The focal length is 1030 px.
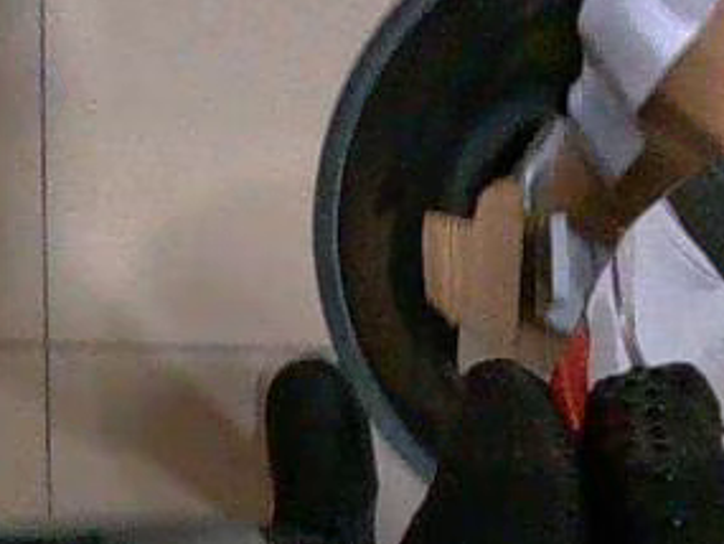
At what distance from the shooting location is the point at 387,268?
0.478 meters

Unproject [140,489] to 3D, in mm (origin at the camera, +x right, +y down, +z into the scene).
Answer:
(-139, 139, 675)

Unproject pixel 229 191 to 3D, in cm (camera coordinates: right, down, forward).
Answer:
(-8.0, -4.9, 65.6)

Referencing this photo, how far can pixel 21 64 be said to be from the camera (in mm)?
689

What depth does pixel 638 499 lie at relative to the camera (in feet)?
0.231

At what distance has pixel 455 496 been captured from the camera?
71mm

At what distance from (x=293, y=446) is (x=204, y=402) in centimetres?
7.5

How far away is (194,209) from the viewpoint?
662 millimetres

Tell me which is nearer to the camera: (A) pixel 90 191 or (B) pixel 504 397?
(B) pixel 504 397

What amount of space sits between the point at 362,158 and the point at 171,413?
0.287m

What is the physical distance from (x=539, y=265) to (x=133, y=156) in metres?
0.297

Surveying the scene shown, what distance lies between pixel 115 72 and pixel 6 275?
0.148 metres

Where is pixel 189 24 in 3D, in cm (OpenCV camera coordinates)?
(-10.4, -15.2, 66.4)

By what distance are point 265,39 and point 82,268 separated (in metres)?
0.185

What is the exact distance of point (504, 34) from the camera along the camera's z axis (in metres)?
0.478

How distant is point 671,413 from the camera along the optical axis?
3.16 inches

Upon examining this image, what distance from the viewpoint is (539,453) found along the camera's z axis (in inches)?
2.92

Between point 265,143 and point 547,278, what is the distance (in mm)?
235

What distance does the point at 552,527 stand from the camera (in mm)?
67

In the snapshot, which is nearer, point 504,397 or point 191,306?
point 504,397
